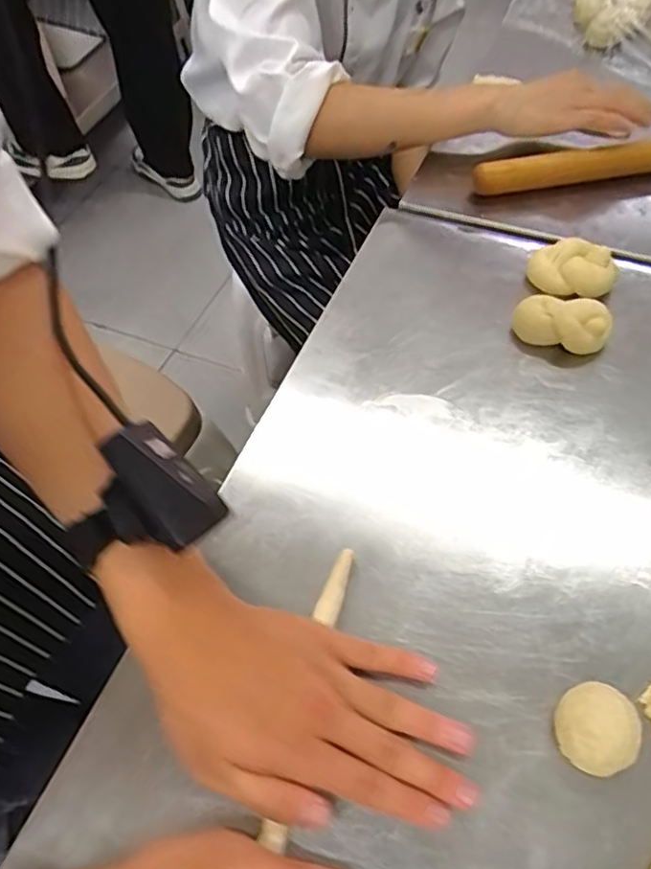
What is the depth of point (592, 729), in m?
0.321
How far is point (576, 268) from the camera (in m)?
0.488
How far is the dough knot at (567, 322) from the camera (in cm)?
48.1
